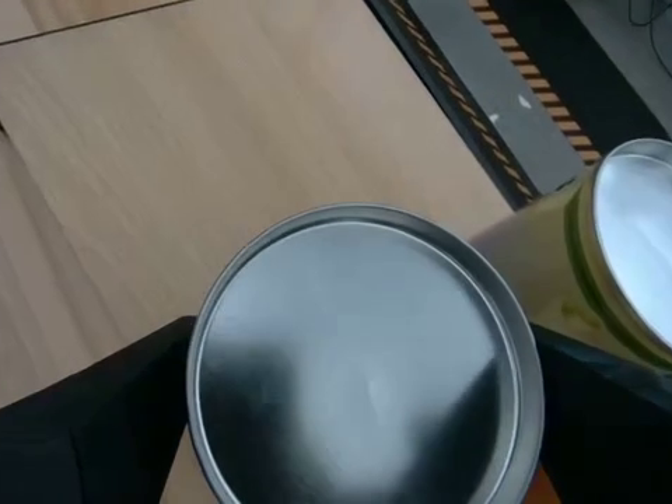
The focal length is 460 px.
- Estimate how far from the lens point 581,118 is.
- approximately 1.585 meters
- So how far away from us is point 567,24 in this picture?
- approximately 1.728 meters
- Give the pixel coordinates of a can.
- 364,357
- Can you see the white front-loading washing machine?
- no
